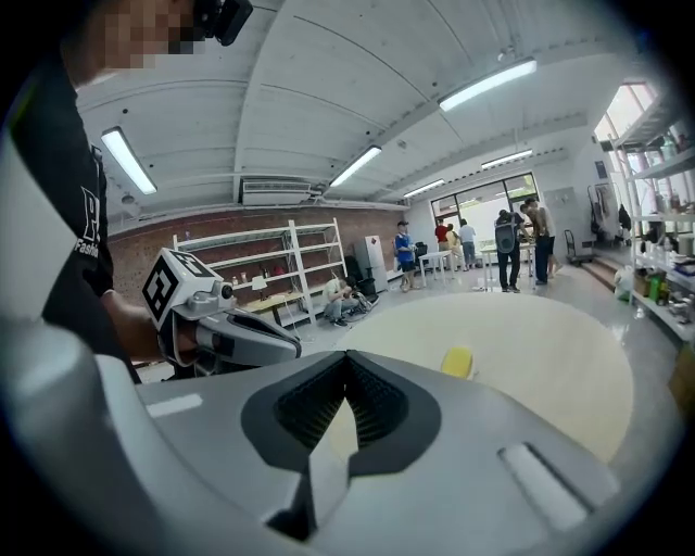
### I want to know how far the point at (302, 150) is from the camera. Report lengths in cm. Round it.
~225 centimetres

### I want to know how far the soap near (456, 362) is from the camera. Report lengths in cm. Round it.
~31 centimetres

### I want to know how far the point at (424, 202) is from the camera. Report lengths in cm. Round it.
~511 centimetres

